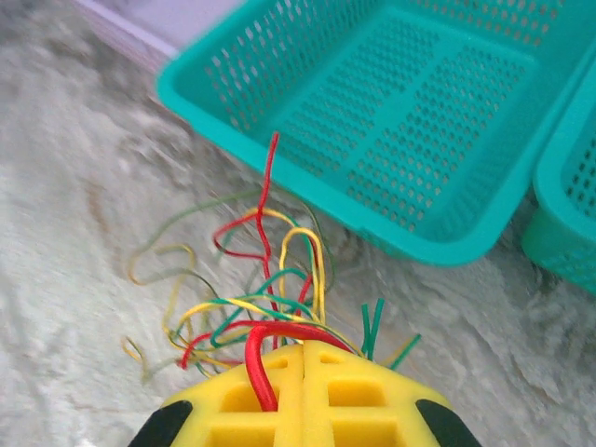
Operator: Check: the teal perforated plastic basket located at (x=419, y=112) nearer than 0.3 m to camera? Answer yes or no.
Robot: No
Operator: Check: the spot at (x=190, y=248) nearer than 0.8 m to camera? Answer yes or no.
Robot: Yes
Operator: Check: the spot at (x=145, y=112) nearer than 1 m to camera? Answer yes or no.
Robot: Yes
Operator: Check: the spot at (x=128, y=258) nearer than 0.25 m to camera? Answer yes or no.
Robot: No
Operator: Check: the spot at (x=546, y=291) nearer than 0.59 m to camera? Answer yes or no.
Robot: Yes
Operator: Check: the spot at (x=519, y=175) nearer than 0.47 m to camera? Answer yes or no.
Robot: Yes
